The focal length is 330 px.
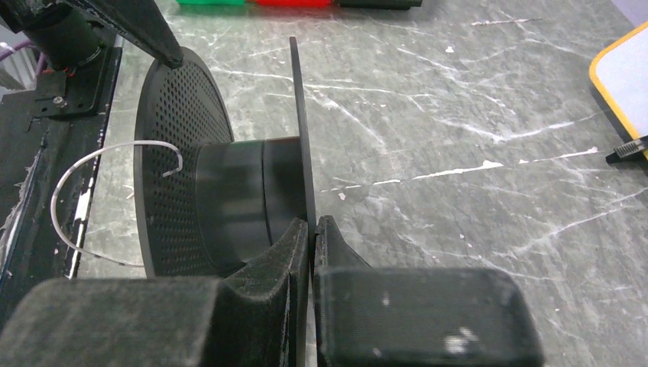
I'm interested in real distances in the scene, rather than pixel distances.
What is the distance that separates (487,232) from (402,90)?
0.634 ft

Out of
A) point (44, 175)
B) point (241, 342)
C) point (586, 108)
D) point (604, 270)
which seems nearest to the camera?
point (241, 342)

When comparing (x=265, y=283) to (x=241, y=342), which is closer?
(x=241, y=342)

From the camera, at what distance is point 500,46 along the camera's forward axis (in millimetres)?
442

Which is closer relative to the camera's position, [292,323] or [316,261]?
[292,323]

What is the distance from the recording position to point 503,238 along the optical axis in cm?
31.7

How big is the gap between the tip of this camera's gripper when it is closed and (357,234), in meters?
0.18

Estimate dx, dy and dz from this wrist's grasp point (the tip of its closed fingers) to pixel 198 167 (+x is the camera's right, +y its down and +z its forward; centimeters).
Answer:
(-6.4, -2.7, 2.7)

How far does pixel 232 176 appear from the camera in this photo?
173 millimetres

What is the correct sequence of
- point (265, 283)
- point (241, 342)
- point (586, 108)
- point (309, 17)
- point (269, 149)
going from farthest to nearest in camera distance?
point (309, 17)
point (586, 108)
point (269, 149)
point (265, 283)
point (241, 342)

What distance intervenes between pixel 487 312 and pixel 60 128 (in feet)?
1.58

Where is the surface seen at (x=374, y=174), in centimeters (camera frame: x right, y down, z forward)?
(4.7, -0.8, 35.1)

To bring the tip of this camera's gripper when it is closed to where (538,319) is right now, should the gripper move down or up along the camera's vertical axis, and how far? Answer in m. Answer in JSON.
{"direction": "down", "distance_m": 0.100}

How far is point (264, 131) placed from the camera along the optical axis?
0.38 m

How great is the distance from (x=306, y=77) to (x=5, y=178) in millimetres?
342

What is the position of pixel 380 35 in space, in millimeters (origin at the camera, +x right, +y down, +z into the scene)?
(69, -201, 453)

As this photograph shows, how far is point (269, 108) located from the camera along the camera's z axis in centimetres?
39.3

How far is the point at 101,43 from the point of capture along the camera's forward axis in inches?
16.65

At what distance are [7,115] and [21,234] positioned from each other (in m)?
0.17

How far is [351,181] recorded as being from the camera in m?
0.35

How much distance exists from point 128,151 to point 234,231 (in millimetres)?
267

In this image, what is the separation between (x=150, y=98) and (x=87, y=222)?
0.837ft

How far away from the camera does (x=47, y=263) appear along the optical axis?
0.31 meters

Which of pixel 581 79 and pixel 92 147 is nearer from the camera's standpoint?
pixel 92 147

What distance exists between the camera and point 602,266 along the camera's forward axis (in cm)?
30.4

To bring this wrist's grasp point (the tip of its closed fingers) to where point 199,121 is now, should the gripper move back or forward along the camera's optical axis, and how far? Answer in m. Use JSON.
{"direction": "forward", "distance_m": 0.037}

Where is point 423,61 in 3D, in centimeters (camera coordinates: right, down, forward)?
(12.2, -15.6, 42.9)
